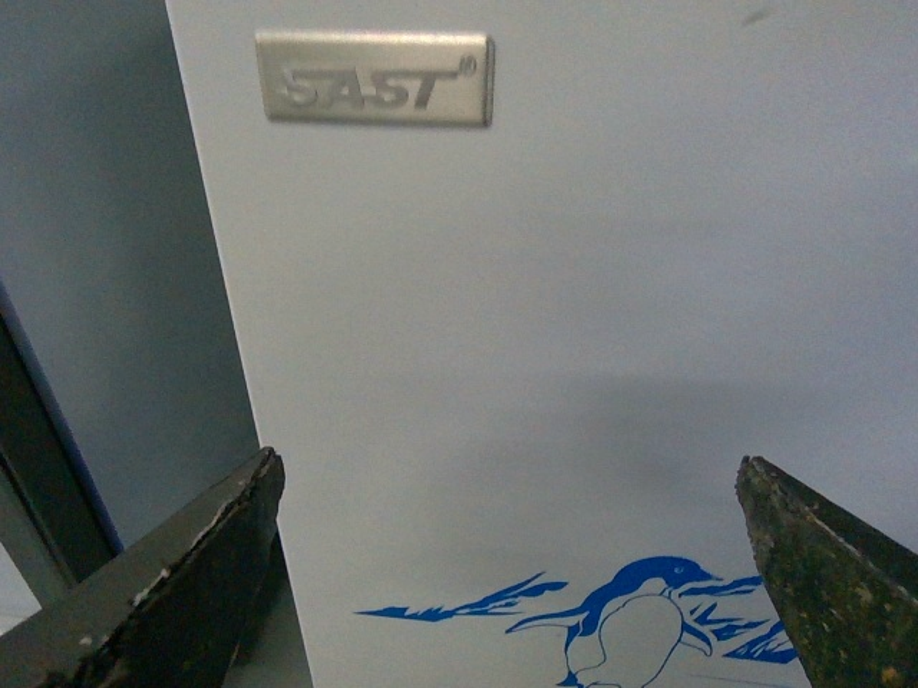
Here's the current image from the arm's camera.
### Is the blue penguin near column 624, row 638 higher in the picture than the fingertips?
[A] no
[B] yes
A

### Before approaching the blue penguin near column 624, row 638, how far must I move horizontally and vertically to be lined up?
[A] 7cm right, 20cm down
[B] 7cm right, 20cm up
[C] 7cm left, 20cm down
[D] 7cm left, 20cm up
A

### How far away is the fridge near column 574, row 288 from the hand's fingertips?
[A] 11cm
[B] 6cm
A

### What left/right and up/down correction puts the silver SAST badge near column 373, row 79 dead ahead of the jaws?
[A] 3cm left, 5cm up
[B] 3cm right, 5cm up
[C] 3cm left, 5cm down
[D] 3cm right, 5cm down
A

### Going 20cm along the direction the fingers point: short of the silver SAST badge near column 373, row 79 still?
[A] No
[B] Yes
A

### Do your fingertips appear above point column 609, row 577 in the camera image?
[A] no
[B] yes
B

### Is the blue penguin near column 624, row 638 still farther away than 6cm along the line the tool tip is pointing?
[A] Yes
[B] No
A

